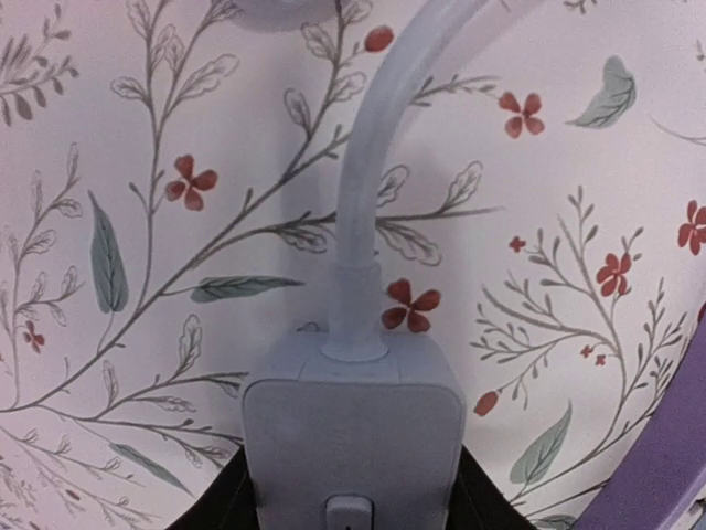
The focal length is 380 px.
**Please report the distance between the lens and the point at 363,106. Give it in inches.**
Its depth is about 2.9 in.

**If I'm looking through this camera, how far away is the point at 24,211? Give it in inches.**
I'd estimate 3.6 in.

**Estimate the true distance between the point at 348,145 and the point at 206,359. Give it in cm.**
Somewhere around 6.7 cm.

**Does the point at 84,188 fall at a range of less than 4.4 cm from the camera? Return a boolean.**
False

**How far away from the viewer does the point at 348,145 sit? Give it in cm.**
The point at 348,145 sits about 8.4 cm away.

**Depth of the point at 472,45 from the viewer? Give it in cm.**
7.7 cm from the camera.

